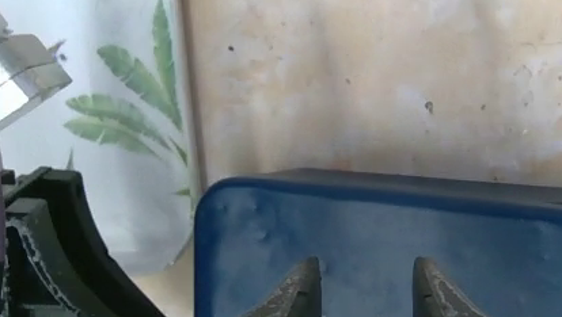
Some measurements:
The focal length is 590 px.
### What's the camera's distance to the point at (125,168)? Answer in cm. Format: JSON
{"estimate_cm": 36.9}

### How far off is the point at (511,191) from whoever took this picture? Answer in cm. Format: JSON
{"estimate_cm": 22.5}

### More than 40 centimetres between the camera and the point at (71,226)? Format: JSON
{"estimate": false}

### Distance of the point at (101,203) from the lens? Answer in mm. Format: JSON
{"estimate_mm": 381}

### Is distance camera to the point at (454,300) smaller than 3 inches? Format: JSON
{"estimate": false}

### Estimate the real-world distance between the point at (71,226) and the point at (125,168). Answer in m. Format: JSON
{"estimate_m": 0.099}

